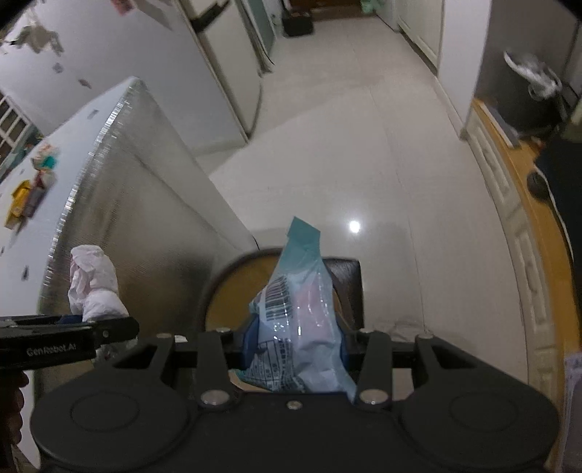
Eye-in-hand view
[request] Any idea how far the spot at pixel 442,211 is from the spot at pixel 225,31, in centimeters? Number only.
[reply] 124.0
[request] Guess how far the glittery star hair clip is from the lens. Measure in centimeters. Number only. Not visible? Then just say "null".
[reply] null
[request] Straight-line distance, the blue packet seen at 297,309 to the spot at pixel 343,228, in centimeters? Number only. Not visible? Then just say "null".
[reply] 90.3
